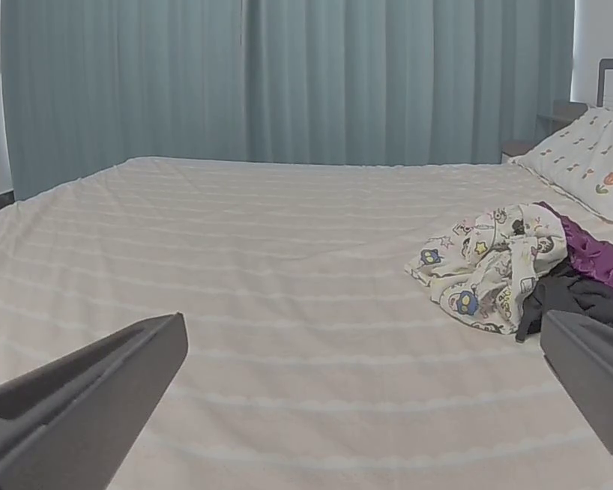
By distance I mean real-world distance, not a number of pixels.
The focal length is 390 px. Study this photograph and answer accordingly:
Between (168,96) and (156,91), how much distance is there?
8.2cm

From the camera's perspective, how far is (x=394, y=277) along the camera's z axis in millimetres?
716

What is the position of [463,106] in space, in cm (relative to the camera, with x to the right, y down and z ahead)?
(75.3, -64.0, 168.3)

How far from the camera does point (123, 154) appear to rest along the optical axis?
2.108 meters

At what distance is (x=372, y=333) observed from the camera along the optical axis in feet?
1.888

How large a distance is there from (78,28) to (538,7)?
8.258 feet

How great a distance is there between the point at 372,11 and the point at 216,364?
1657 millimetres

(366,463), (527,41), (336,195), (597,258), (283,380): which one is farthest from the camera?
(527,41)

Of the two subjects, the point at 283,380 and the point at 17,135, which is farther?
the point at 17,135

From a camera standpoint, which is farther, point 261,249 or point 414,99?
point 414,99

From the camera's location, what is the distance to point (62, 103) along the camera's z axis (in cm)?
206.1

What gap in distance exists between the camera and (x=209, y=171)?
1.462 meters

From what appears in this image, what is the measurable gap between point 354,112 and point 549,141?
0.911 meters

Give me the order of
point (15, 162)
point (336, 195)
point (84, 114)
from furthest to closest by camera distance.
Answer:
point (15, 162)
point (84, 114)
point (336, 195)

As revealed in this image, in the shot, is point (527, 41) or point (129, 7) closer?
point (527, 41)

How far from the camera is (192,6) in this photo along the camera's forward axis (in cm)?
169.5

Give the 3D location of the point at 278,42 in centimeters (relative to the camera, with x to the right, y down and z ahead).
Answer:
(-15.7, -95.6, 169.9)

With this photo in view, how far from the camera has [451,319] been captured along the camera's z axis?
0.588 meters

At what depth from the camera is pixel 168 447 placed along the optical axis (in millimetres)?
404

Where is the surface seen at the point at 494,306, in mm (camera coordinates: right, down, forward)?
(276, 103, 556)

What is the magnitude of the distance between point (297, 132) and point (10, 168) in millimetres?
2055

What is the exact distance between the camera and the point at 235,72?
1.779 meters

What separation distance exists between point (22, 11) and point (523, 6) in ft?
9.572
